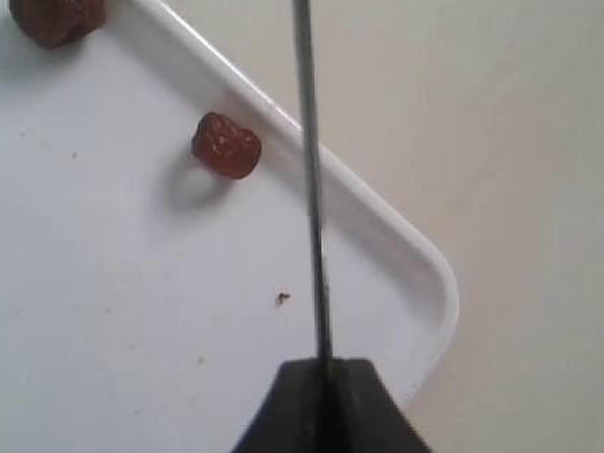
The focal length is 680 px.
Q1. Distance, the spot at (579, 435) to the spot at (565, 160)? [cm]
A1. Around 12.3 cm, point to point.

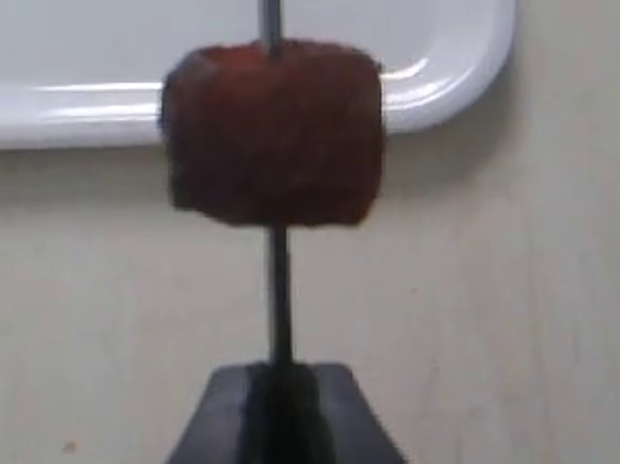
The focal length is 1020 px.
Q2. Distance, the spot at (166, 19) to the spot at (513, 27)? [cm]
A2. Around 8.6 cm, point to point.

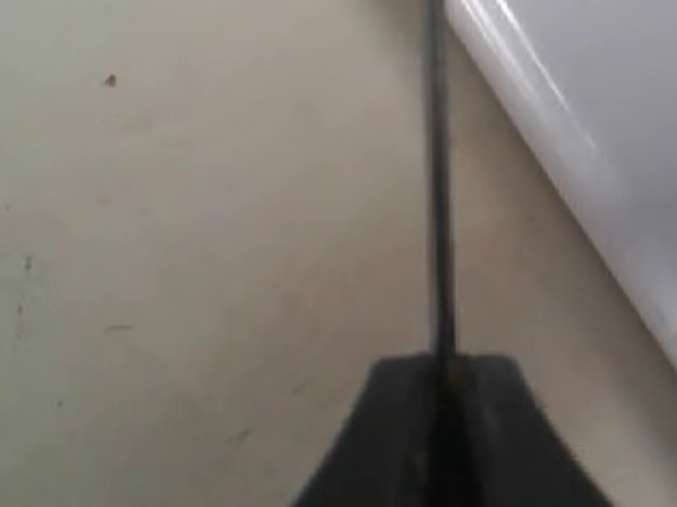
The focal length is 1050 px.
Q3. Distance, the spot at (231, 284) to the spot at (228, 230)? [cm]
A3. Around 1.5 cm, point to point.

